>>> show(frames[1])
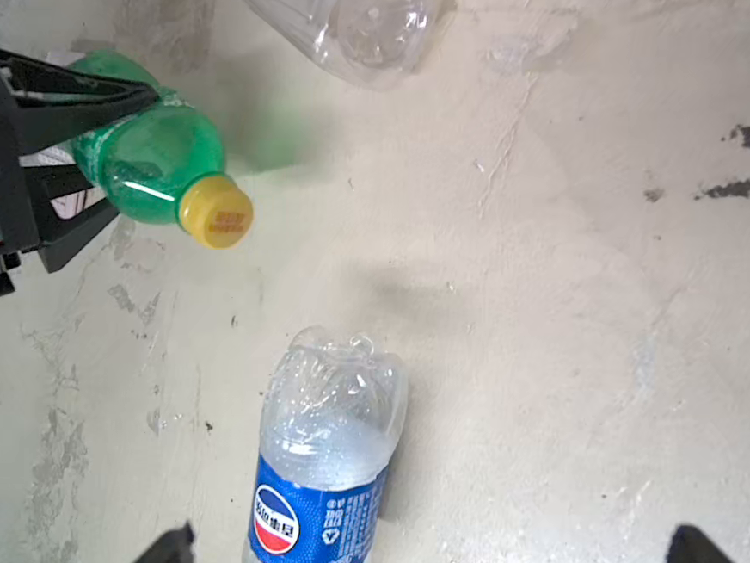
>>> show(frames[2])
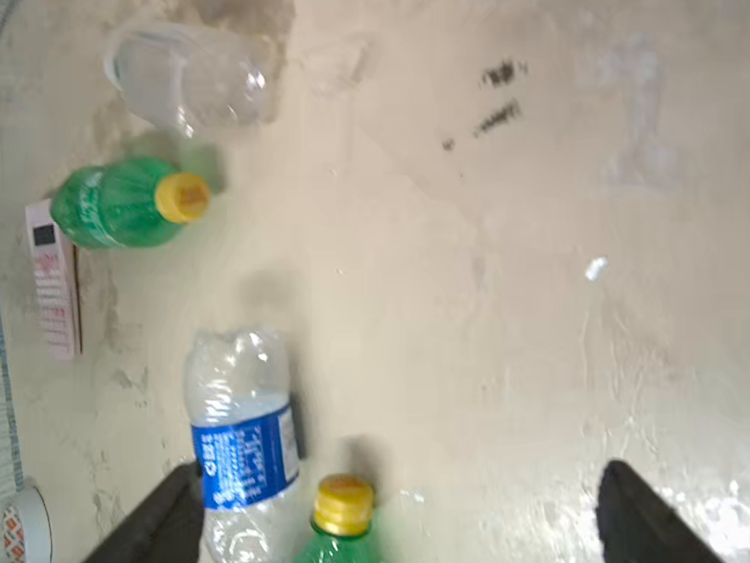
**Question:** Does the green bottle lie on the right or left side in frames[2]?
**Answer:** left

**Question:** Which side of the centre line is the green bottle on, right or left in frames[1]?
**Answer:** left

